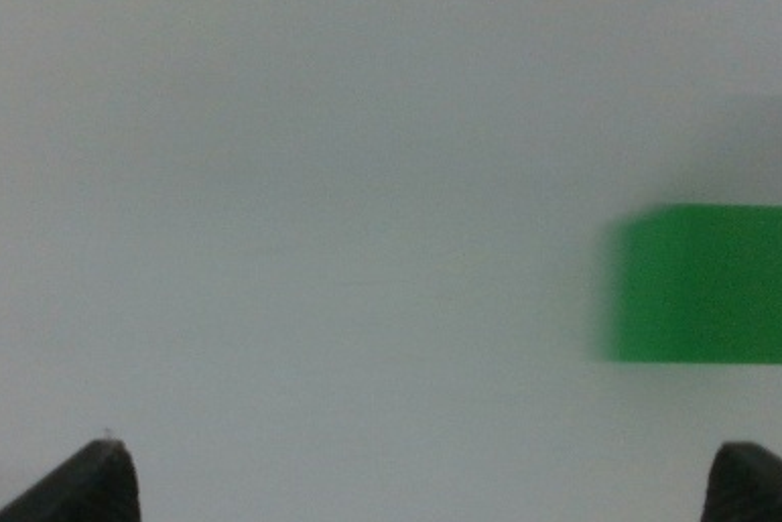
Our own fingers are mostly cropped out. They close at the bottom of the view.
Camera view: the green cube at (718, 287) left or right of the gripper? right
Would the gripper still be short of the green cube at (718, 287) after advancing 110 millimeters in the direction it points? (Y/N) Y
